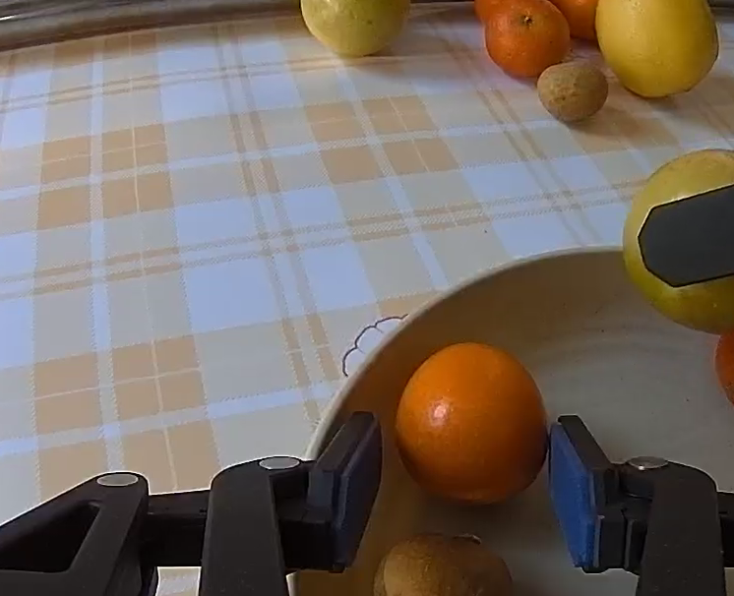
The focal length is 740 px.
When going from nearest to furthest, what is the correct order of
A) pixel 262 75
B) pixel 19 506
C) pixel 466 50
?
pixel 19 506
pixel 262 75
pixel 466 50

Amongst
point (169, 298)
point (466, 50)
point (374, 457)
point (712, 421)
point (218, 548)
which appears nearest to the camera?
point (218, 548)

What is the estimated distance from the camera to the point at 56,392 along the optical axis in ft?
0.636

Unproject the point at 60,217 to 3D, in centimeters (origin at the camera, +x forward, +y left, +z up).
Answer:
(23.7, 10.6, 2.6)

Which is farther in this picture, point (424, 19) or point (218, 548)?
point (424, 19)

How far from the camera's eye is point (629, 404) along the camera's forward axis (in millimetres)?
198

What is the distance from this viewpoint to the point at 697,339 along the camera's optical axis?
0.210 meters

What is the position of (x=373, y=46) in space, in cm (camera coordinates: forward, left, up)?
(30.2, -0.1, 10.7)

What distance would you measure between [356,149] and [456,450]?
0.156 meters

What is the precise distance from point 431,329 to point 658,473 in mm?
92

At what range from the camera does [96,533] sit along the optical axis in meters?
0.082

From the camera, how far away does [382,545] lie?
0.157 meters

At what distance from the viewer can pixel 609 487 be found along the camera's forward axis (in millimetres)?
104

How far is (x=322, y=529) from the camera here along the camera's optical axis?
0.100 m

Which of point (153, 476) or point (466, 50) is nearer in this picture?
point (153, 476)

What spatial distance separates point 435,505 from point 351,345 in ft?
0.190

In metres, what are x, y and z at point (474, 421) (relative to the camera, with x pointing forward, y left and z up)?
(0.143, -0.021, -0.025)

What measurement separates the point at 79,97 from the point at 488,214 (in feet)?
0.570

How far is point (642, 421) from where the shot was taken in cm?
19.4

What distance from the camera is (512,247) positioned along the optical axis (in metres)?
0.245

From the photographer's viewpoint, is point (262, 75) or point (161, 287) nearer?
point (161, 287)

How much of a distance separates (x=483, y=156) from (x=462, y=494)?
16.2 centimetres

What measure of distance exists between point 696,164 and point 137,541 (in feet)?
0.474
